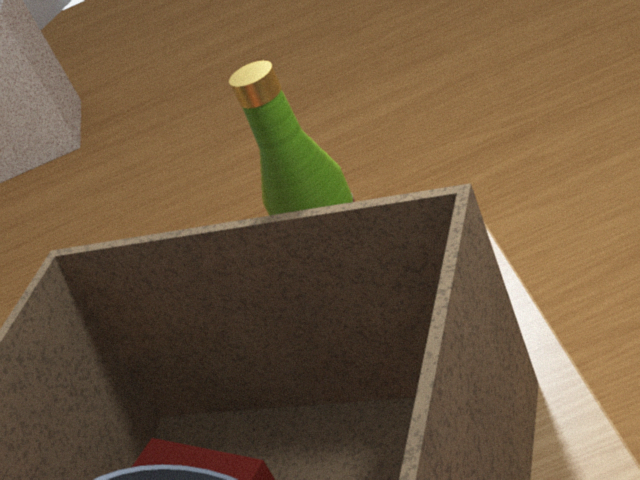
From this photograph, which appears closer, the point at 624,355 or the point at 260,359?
the point at 260,359

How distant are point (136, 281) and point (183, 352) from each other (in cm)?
7.0

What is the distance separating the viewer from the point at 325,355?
69.0cm

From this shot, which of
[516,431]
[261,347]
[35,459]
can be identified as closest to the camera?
[516,431]

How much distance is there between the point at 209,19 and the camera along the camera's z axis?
13.247ft

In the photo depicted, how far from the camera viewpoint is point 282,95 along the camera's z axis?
2.165 ft

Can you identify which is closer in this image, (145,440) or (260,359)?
(260,359)

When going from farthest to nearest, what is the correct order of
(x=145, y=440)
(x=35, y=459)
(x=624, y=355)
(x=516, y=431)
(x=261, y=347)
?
(x=624, y=355) > (x=145, y=440) > (x=261, y=347) > (x=35, y=459) > (x=516, y=431)

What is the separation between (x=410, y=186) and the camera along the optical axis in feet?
8.504

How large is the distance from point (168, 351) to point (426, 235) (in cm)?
23.0

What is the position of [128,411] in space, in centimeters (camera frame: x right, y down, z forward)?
(-14.1, 12.6, 74.0)

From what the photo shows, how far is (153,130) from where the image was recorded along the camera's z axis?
3.416 m

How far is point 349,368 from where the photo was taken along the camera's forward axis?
693 mm

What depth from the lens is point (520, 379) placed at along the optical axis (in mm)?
624

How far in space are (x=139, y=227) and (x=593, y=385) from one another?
4.990 feet

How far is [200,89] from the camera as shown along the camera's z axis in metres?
3.539

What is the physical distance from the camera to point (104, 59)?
411.5cm

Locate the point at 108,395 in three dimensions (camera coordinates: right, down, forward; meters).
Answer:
(-0.152, 0.112, 0.720)

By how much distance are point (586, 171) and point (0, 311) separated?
1650 millimetres

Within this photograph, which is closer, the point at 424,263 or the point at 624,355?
the point at 424,263

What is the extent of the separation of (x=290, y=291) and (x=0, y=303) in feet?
7.893

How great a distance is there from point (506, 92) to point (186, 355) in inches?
86.70

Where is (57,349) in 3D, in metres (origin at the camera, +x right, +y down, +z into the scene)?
(-0.177, 0.074, 0.676)
